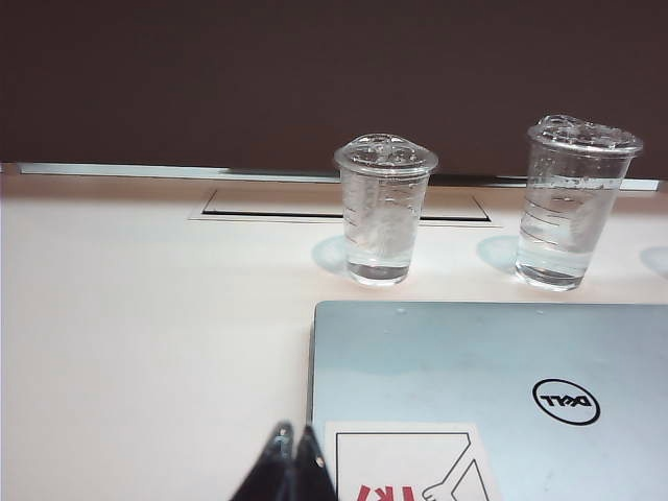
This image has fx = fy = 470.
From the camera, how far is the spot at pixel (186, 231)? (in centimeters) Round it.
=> 56 cm
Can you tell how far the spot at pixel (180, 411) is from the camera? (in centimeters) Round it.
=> 31 cm
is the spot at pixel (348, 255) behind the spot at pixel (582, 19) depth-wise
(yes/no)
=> no
